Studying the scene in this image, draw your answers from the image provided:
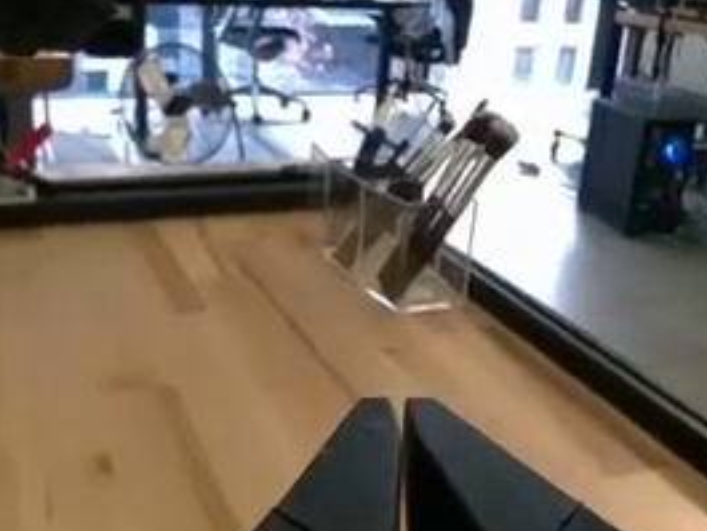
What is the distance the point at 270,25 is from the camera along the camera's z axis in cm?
461.6

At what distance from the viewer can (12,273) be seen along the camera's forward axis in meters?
0.615

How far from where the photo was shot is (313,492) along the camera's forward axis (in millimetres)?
78

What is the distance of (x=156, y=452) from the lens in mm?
415

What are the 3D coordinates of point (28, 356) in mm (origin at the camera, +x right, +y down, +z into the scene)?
(-189, 53, 498)

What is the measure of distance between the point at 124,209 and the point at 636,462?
0.480 meters

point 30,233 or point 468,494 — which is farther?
point 30,233

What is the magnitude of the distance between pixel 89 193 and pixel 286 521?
724 millimetres

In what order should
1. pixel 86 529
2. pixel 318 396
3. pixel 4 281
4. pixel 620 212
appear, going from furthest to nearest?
pixel 620 212 → pixel 4 281 → pixel 318 396 → pixel 86 529

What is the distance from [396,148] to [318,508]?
617 mm

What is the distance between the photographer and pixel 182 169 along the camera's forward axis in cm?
86.0

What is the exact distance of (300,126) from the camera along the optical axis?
4.570 m

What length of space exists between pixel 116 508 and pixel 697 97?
11.634 ft

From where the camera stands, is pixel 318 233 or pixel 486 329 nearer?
pixel 486 329

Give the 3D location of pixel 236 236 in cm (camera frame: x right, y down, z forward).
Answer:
(-9.8, -2.4, 72.1)

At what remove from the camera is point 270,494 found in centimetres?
39.0

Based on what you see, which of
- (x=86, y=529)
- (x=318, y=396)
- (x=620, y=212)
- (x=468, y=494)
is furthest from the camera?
(x=620, y=212)

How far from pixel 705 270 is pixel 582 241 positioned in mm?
477

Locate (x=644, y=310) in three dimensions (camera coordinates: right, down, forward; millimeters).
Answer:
(933, 147, 2813)

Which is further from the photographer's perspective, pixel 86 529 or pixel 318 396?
pixel 318 396

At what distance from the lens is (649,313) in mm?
2791

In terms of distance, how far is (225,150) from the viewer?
151.77 inches

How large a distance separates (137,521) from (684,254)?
3286 millimetres
